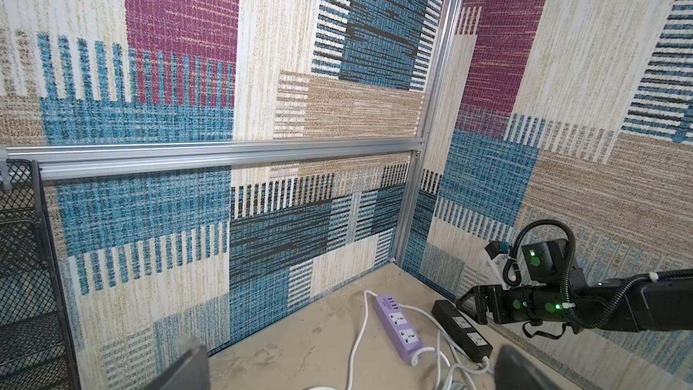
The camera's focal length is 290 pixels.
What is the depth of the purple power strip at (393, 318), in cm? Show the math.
Actual span ≈ 15.5 cm
Edge pixels: (380, 295), (413, 353)
Span in pixels = √((413 − 380)² + (353 − 295)²) = 67 px
Depth = focal length × actual span ÷ span in pixels = 290 × 15.5 ÷ 67 = 67.1 cm
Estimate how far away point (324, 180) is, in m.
0.650
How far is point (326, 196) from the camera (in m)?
0.674
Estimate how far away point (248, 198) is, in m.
0.525
